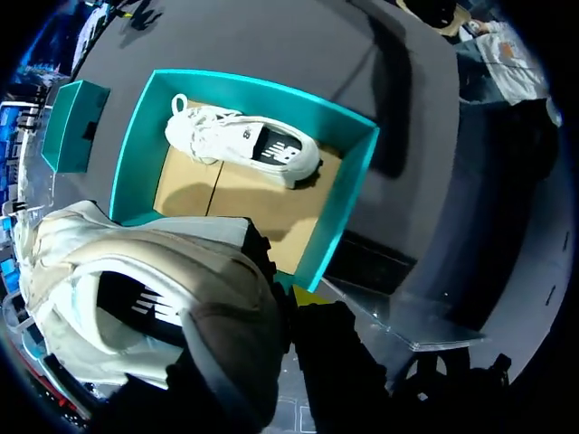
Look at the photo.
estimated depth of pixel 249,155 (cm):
25.2
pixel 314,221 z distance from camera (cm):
36.3
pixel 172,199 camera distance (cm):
37.0
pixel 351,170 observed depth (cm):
25.8
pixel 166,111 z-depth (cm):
29.0
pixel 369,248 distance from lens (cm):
37.2
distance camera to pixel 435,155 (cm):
32.9
